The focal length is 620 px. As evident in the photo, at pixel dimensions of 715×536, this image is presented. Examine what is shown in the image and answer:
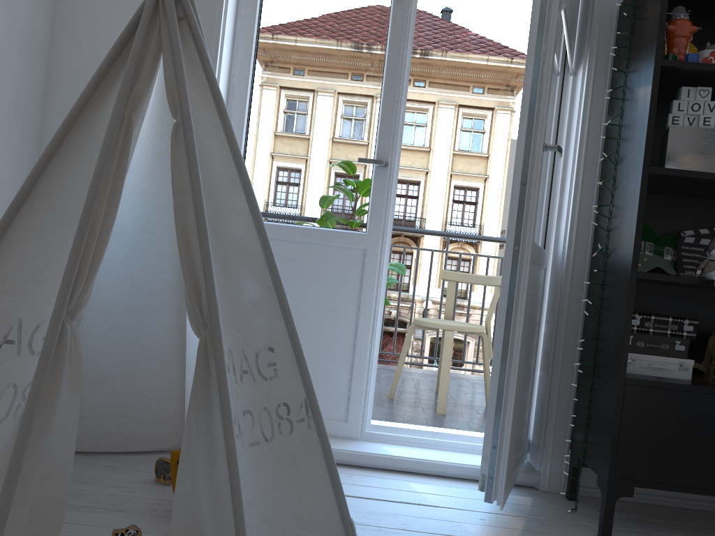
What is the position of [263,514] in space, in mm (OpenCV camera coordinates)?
(-199, 513, 1313)

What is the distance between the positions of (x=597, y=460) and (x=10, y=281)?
1.64m

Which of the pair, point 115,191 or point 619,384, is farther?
point 619,384

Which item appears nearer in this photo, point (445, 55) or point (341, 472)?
point (341, 472)

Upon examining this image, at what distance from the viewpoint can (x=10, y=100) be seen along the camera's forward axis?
202cm

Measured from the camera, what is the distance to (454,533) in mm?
1690

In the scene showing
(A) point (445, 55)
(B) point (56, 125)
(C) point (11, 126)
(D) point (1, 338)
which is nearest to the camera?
(D) point (1, 338)

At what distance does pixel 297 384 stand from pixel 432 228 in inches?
914

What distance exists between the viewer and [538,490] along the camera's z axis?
212cm

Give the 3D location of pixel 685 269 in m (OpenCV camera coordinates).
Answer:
(1.06, -0.01, 2.00)

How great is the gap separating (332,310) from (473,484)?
0.78m

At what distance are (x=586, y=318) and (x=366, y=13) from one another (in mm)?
1361

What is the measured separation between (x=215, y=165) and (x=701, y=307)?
1.65 m

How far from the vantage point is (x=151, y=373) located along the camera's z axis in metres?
1.94

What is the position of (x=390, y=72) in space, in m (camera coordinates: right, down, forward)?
(0.12, -0.74, 2.30)

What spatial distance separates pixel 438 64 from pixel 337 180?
23305mm

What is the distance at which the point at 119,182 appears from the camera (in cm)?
134

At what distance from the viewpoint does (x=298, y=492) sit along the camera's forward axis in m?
1.45

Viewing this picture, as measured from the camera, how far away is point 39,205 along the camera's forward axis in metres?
1.38

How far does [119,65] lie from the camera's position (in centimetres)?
149

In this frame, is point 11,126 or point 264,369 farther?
point 11,126

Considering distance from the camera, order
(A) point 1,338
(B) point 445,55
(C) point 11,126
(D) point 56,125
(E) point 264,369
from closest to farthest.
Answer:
(A) point 1,338
(E) point 264,369
(C) point 11,126
(D) point 56,125
(B) point 445,55

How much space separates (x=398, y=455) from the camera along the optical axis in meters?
2.17
